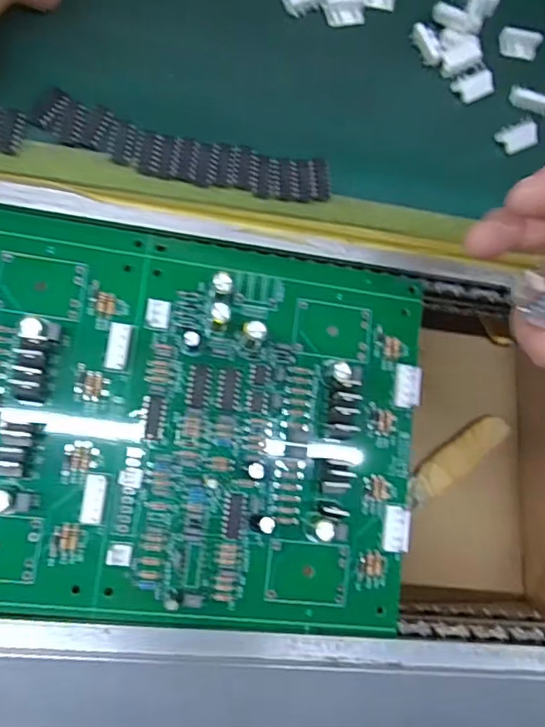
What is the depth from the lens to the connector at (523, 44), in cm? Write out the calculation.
Opposite edges: (498, 35), (541, 44)
True size parallel to the image plane: about 2.3 cm
Size in pixels = sqrt((541 - 498)^2 + (44 - 35)^2) = 44 px
Focal length: about 550 px
Depth = focal length * true size / size in pixels = 550 * 2.3 / 44 = 28.8 cm
